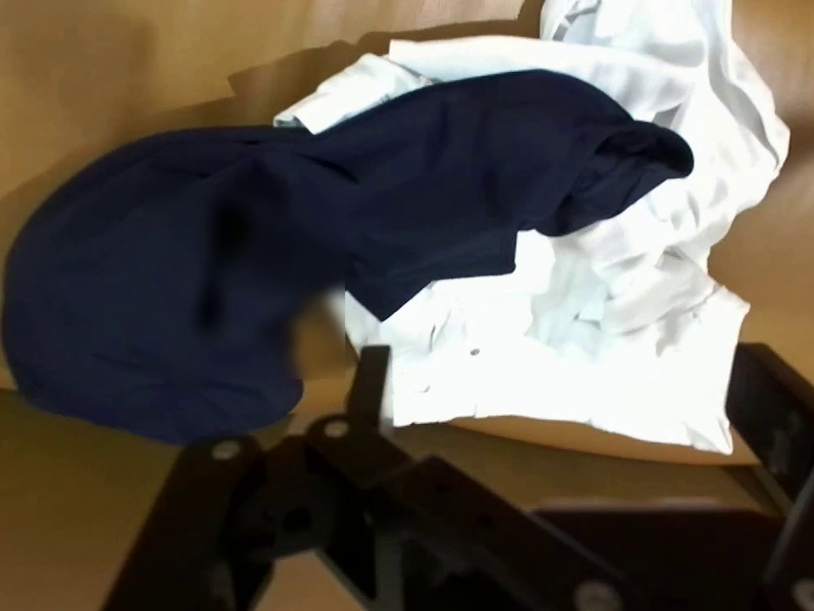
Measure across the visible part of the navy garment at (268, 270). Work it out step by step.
Physical span ≈ 35.8 cm
Endpoints: (2, 320), (629, 204)
Apparent span = √((629 - 2)² + (320 - 204)²) = 638 px
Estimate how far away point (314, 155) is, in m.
0.314
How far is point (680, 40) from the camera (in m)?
0.346
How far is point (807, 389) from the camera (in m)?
0.132
